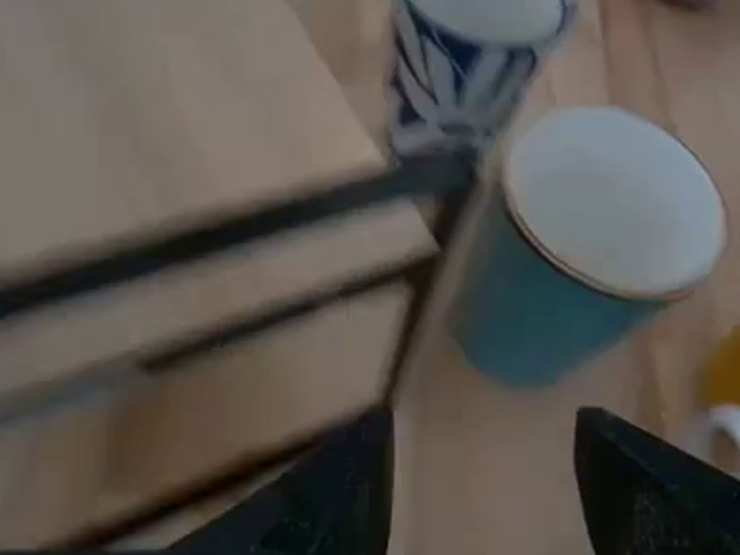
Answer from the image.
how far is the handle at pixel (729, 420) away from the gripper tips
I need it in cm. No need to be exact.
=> About 18 centimeters.
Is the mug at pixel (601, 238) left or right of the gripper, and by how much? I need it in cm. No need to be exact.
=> Right: 5 centimeters.
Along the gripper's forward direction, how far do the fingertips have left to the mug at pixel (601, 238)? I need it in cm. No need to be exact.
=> About 13 centimeters.
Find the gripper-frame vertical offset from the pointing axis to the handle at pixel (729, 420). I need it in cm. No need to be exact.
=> Down: 6 centimeters.
